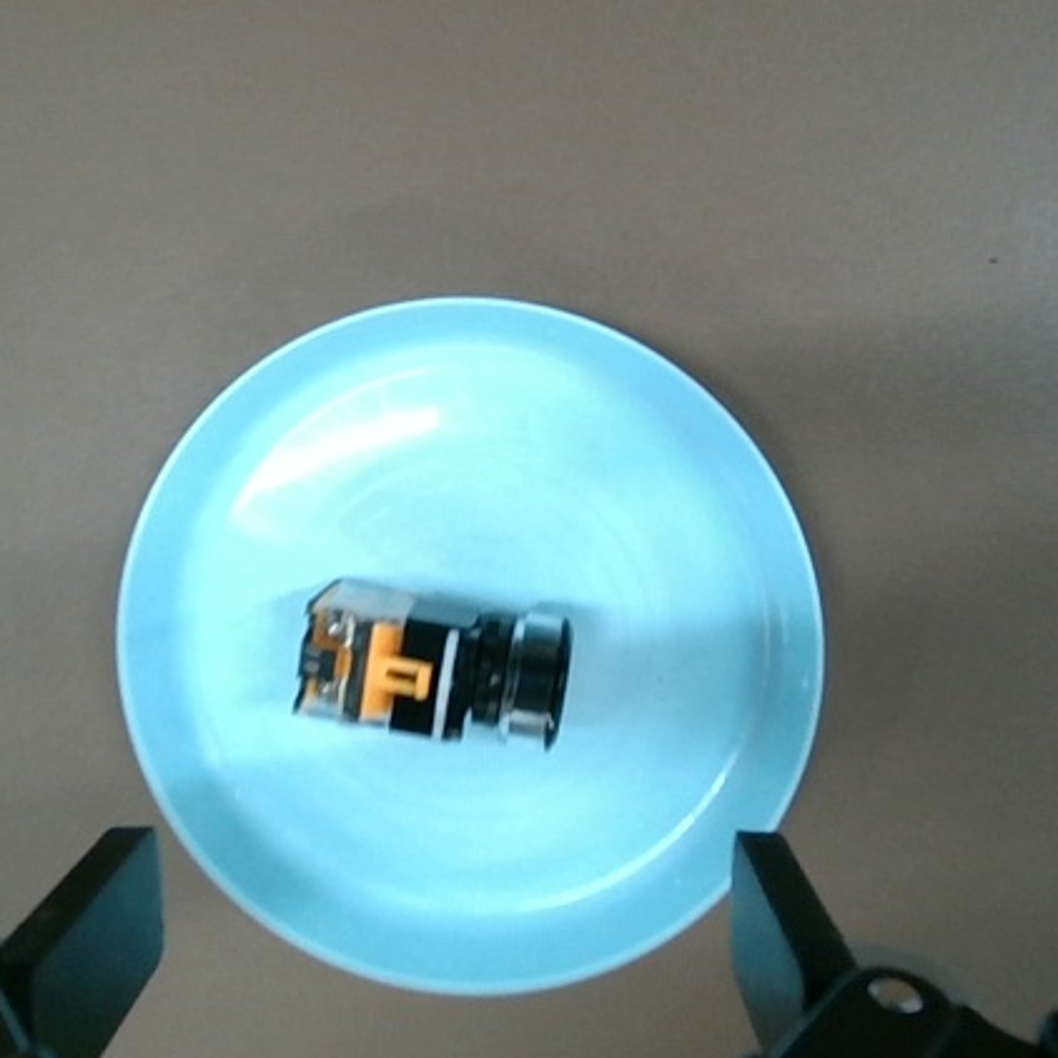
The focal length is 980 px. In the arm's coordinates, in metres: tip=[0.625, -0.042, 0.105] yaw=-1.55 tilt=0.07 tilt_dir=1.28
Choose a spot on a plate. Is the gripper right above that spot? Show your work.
Plate: at (201, 783)
Going straight down, the gripper lands at: (489, 741)
Gap right in the picture ~ -0.082 m
Gap up in the picture ~ -0.017 m
Picture right, in the arm's axes = (cos(yaw), sin(yaw)) = (cos(-1.55), sin(-1.55)) = (0.021, -1.000)
Picture up, in the arm's axes = (-sin(yaw), cos(yaw)) = (1.000, 0.021)
Move = gap right * picture right + gap up * picture up = -0.082 * (0.021, -1.000) + (-0.017) * (1.000, 0.021) = (-0.019, 0.082) m
Target = tip + move = (0.625, -0.042) + (-0.019, 0.082) = (0.606, 0.040) m
Length of the move = sqrt((-0.019)**2 + 0.082**2) = 0.084 m
Lined up (within 0.02 m)? 0.084 >= 0.02, so no
